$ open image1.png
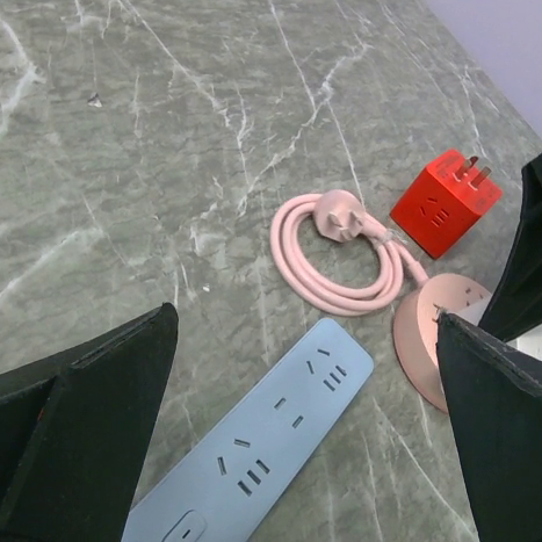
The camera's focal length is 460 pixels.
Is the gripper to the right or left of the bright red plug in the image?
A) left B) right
A) left
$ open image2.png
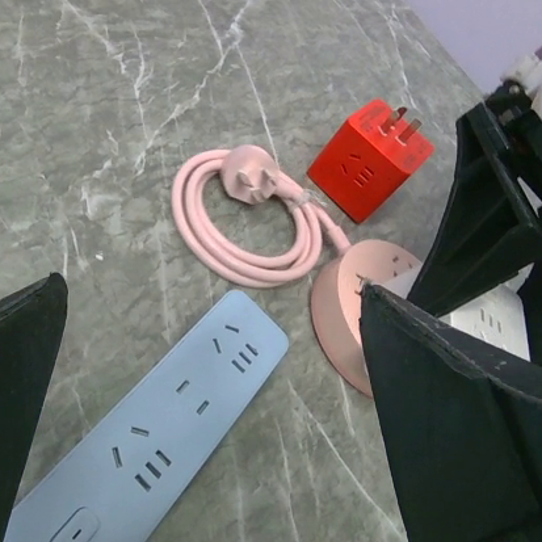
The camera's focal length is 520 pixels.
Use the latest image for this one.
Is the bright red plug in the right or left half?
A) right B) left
A) right
